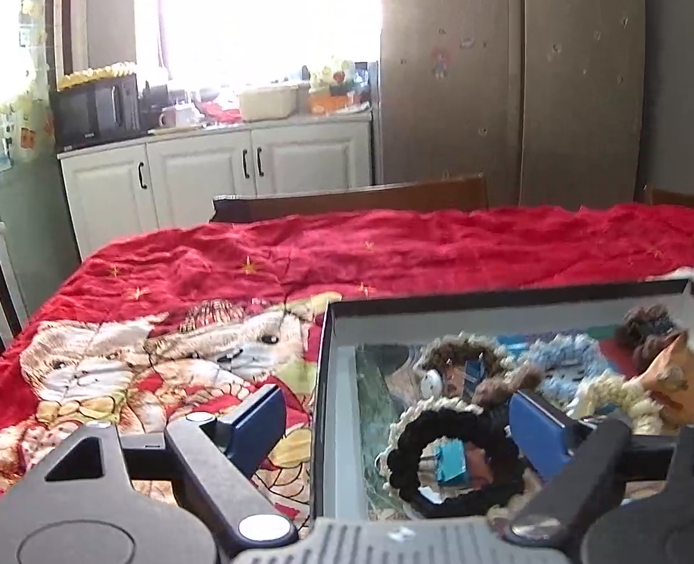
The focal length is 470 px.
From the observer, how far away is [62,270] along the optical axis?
192.7 cm

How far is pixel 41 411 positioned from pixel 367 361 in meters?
0.25

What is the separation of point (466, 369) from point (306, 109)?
5.620 ft

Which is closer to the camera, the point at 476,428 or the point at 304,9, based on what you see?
the point at 476,428

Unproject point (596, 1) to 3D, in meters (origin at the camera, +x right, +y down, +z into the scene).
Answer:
(0.775, -0.916, 1.142)

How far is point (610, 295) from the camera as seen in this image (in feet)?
1.10

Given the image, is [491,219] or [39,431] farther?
[491,219]

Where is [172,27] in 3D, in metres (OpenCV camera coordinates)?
(-0.888, -1.226, 1.918)

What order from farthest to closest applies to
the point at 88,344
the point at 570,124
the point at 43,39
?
1. the point at 43,39
2. the point at 570,124
3. the point at 88,344

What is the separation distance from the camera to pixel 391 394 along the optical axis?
28.9 centimetres

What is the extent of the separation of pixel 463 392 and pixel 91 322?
0.35 m

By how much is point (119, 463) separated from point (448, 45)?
1.41 metres

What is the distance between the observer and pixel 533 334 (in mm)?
334

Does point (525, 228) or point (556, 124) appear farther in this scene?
point (556, 124)

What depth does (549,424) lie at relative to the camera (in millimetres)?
110

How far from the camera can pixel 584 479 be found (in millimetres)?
69

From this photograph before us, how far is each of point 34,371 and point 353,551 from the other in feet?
1.25

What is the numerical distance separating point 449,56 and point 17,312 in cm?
196.1

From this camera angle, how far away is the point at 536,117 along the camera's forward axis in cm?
131.6

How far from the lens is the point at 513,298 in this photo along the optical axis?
0.34 meters

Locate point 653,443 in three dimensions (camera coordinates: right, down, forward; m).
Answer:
(0.065, 0.035, 0.080)

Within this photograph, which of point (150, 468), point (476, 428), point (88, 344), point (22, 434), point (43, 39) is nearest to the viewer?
point (150, 468)

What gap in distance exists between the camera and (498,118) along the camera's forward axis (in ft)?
4.34
